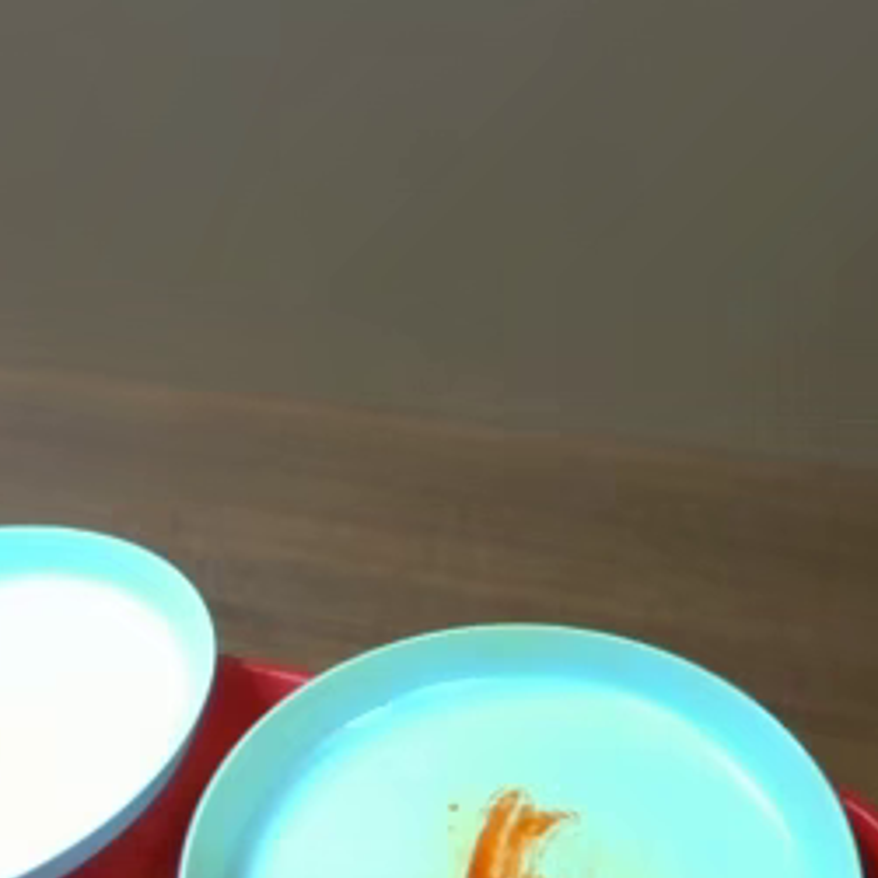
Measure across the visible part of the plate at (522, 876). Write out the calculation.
True span ≈ 18.6 cm
Edges: (183, 858), (855, 858)
Span in the image = 855 − 183 = 672 px
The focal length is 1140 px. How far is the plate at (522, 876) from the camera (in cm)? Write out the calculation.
Depth = focal length × true span / span in the image = 1140 × 18.6 / 672 = 31.6 cm
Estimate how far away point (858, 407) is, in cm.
59.9
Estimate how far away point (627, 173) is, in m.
0.581
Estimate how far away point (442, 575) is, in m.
0.504
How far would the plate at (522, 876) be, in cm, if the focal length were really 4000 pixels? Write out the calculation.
Depth = focal length × true span / span in the image = 4000 × 18.6 / 672 = 110.7 cm
